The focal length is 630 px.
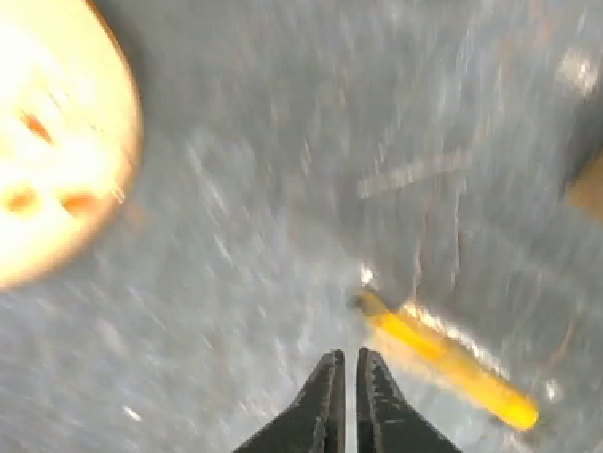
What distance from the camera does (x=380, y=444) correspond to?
88 millimetres

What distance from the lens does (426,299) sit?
365mm

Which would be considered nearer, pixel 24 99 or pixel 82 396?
pixel 24 99

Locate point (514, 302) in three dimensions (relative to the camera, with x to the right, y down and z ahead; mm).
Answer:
(125, 44, 357)

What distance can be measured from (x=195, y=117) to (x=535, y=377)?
253mm

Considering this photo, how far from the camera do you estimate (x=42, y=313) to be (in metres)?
0.403

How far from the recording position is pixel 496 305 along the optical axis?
359 millimetres

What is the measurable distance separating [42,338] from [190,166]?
14.8 centimetres

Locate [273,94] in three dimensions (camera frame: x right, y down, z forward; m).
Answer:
(-0.015, -0.074, 0.368)

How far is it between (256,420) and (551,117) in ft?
0.829

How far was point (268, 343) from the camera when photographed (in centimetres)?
38.3

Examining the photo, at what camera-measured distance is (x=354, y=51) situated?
1.176 feet

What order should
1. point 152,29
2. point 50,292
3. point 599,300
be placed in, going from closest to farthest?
point 599,300, point 152,29, point 50,292

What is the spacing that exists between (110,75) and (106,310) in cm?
14.0

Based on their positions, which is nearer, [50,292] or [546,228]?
[546,228]

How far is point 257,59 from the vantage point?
367 mm

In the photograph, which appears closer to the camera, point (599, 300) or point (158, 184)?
point (599, 300)

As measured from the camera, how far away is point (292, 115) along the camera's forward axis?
1.204 ft

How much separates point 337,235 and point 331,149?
0.050 meters

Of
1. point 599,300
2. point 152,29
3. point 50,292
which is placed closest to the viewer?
point 599,300

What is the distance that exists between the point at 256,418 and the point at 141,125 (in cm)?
19.1

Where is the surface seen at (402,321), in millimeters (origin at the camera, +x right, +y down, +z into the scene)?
(61, 57, 369)

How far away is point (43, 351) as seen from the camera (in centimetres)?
40.6
